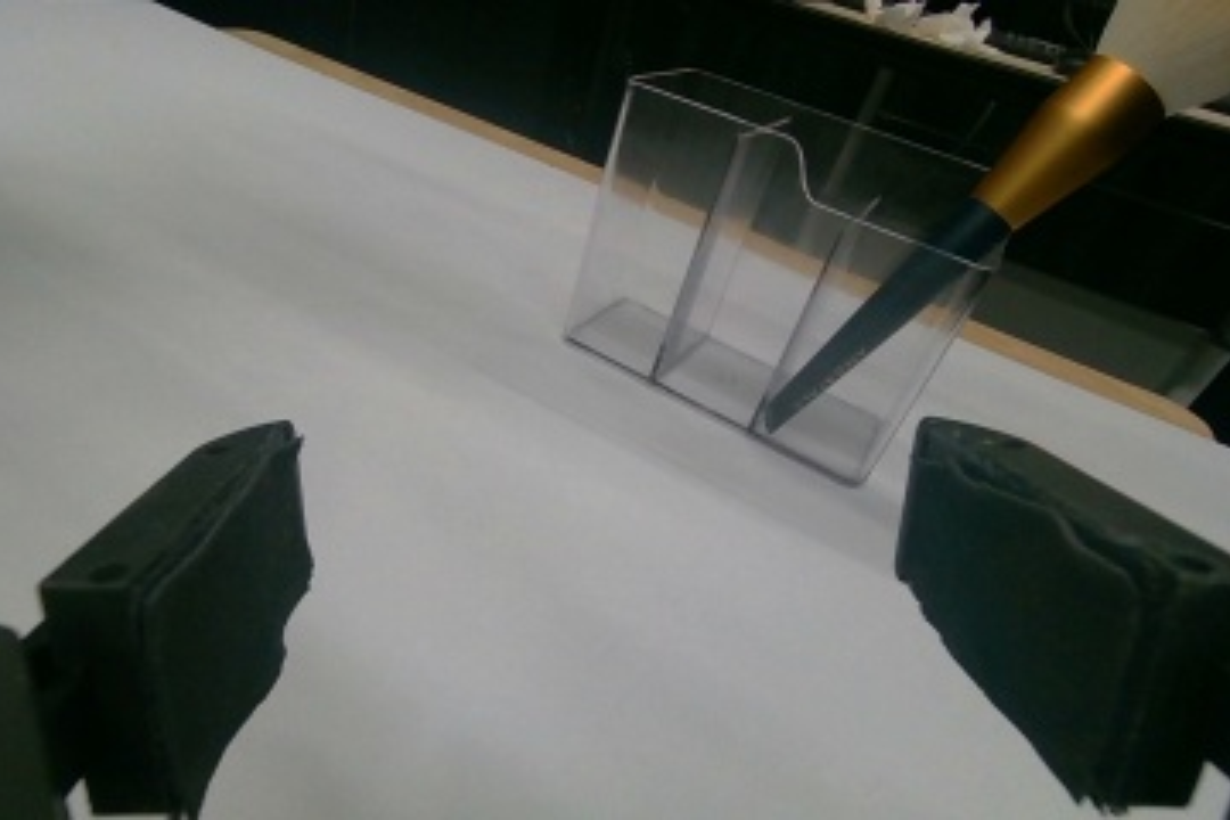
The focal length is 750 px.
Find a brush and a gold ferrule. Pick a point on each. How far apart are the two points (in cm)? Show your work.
Brush: at (1180, 46), depth: about 19.4 cm
Gold ferrule: at (1101, 111), depth: about 20.7 cm
Difference in the image plane: about 1.5 cm
Depth difference = 20.7 - 19.4 = 1.3 cm
Straight-line distance = sqrt(difference in the image plane^2 + depth difference^2) = sqrt(1.5^2 + 1.3^2) = 2.0 cm
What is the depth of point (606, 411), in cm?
26.9
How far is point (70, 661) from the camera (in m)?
0.062
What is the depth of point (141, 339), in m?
0.243
